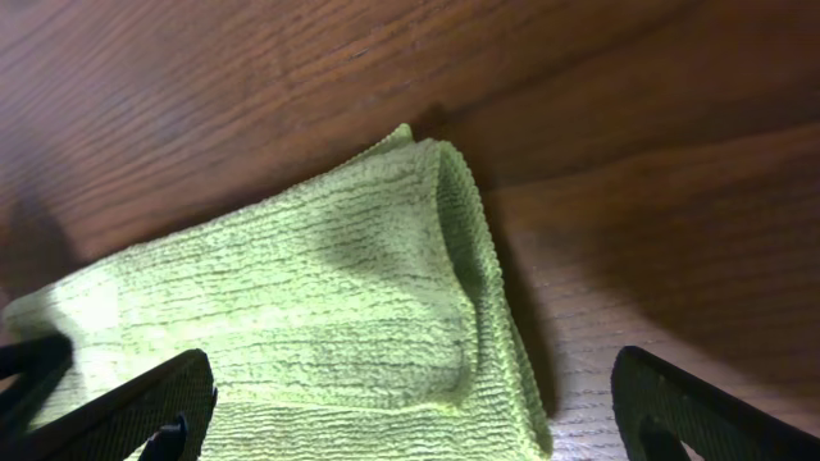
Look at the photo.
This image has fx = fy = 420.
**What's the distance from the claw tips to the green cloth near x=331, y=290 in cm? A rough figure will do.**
Around 6 cm.

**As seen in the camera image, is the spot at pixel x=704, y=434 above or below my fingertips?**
Below.

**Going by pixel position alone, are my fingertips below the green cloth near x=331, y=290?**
Yes.

